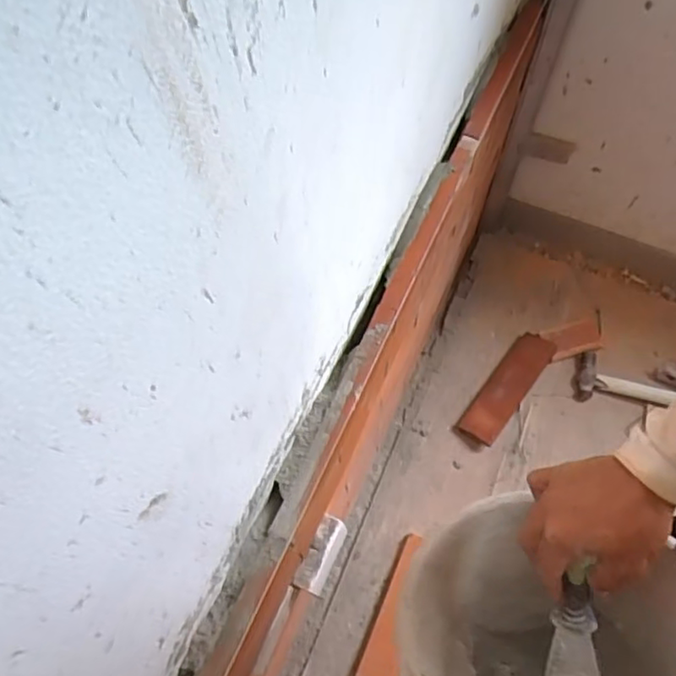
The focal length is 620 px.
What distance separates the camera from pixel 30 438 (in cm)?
18.9

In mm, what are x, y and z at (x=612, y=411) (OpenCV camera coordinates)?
(496, 134, 1117)

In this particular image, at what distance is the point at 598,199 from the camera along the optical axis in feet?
3.672

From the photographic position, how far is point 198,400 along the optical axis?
0.307 meters

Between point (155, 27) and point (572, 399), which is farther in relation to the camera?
point (572, 399)

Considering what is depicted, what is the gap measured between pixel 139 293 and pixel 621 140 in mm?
995

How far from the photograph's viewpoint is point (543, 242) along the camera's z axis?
1252 mm

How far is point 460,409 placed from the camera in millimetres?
1129

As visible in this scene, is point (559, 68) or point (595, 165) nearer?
point (559, 68)

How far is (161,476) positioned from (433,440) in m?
0.856

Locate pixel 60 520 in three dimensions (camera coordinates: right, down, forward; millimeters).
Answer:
(-103, 67, 228)

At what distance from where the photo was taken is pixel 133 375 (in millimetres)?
235

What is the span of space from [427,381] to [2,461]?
1023 mm

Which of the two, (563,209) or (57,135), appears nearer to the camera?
(57,135)

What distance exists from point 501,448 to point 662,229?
1.622 feet

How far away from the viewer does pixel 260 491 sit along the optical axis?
1.665 feet

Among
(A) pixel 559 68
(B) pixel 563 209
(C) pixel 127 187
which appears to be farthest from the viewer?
(B) pixel 563 209

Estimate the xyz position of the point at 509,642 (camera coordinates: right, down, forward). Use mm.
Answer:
(162, 287, 580)

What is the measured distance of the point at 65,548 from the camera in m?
0.238

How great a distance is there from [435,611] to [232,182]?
409mm

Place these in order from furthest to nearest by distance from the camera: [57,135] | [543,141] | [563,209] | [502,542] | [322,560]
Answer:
[563,209] > [543,141] > [322,560] > [502,542] > [57,135]

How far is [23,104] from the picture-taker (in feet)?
0.452

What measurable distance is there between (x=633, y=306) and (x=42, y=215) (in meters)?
1.252
